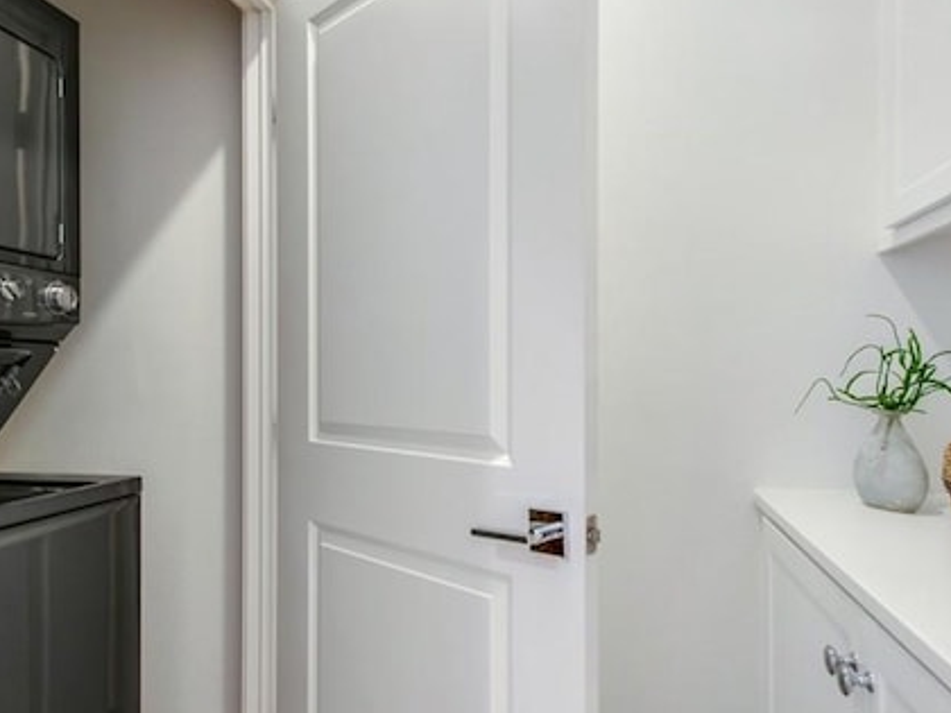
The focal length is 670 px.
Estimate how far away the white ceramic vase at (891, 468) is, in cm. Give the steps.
Endpoints: (891, 412), (891, 511)
Physical span ≈ 19.6 cm
Span in the image = 511 − 412 = 99 px
Distance from the camera = focal length × physical span ÷ span in the image = 670 × 19.6 ÷ 99 = 132.6 cm
